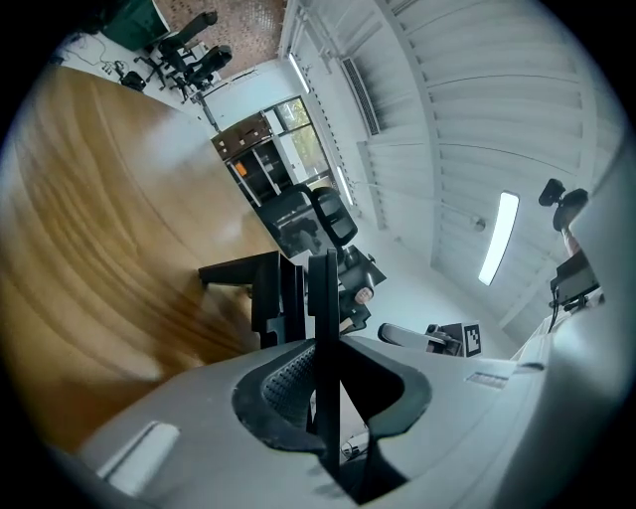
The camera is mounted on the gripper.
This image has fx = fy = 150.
Input: Estimate the real-world distance between pixel x=238, y=173 and pixel x=347, y=186.
Output: ~3.19 m
Input: What's the straight distance from pixel x=264, y=280 over to pixel x=396, y=205?
Output: ~3.36 m
Input: So which is further, pixel x=276, y=275 or pixel x=347, y=186?
Output: Pixel x=347, y=186
Input: How far away does pixel x=238, y=173 sit from the point where this was shot?
Output: ~1.46 m
Input: What's the as-the-crow-flies distance from pixel x=310, y=168 to pixel x=383, y=243?
Output: ~2.98 m
Input: Okay, how far behind pixel x=264, y=280 does pixel x=396, y=205 sit?
Output: ~2.75 m
Input: what is distance of pixel x=383, y=243 to the camera
Output: ~3.35 m
Input: Please tell me the depth of pixel x=310, y=168 as seen from the camera.
Output: ~4.08 m
